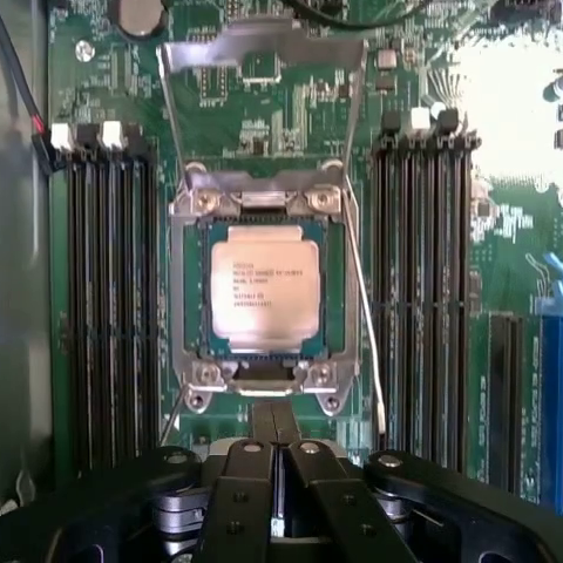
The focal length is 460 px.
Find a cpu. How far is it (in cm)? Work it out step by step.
Location: (262, 287)
Endpoints: (265, 225), (265, 352)
Size in pixels = 352 - 225 = 127 px
Actual size ~ 5.0 cm
Depth = focal length * actual size / size in pixels = 460 * 5.0 / 127 = 18.1 cm
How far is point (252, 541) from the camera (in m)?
0.071
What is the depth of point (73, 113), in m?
0.194
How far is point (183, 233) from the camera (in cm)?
19.0
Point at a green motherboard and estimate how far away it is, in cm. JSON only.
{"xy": [318, 130], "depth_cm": 18.7}
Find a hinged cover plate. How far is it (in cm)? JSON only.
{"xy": [259, 48], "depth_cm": 13.1}
